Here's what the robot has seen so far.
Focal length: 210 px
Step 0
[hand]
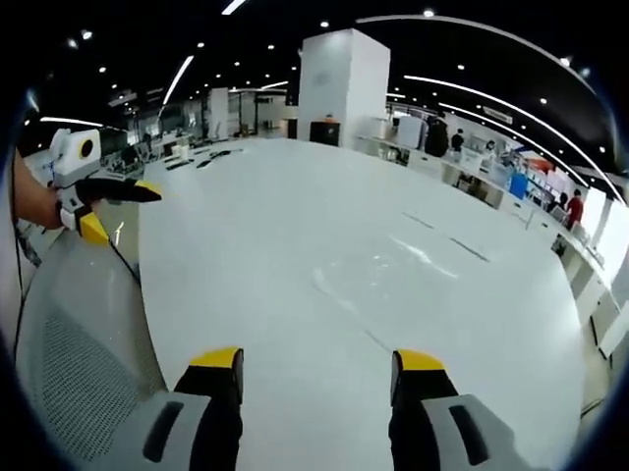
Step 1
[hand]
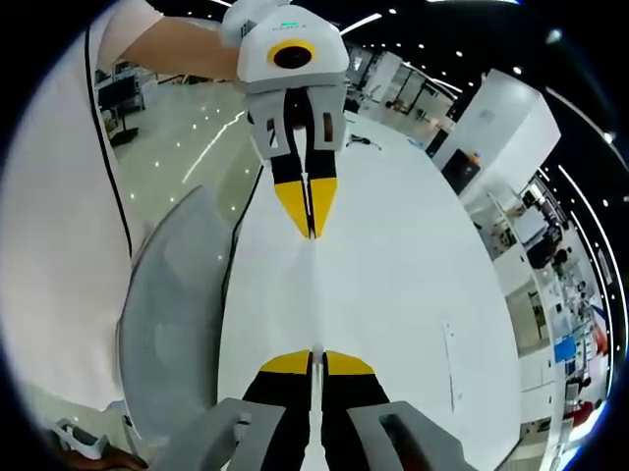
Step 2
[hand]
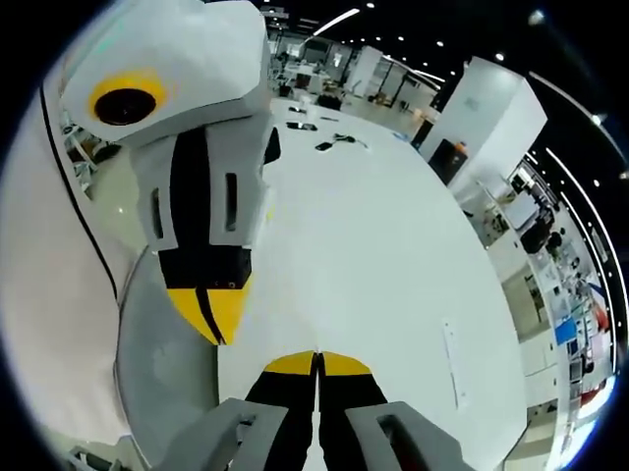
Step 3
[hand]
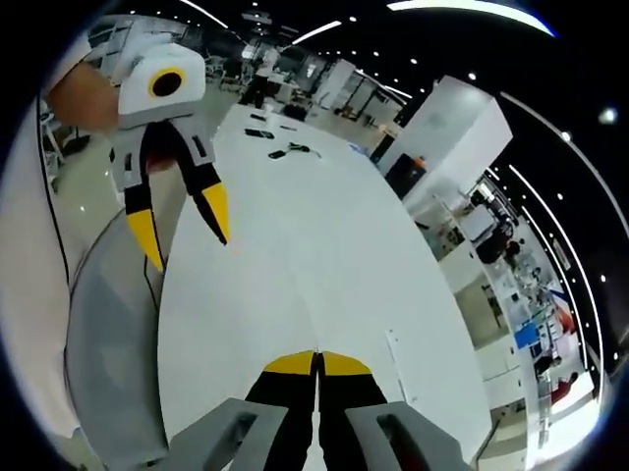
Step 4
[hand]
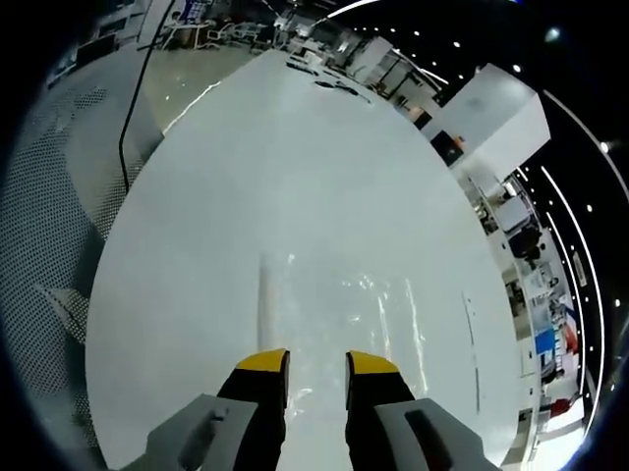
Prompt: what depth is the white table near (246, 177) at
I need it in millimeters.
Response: 230 millimetres.

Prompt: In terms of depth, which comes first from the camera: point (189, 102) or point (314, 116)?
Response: Point (189, 102).

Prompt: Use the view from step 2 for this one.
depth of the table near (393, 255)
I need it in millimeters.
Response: 599 millimetres.

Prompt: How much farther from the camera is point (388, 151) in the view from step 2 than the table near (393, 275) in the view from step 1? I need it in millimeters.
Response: 591 millimetres.

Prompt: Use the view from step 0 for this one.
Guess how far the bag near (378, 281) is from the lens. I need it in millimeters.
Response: 300 millimetres.

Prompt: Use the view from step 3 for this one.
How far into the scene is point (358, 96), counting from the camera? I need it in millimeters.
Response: 5185 millimetres.

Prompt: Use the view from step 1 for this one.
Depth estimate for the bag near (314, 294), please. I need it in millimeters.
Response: 443 millimetres.

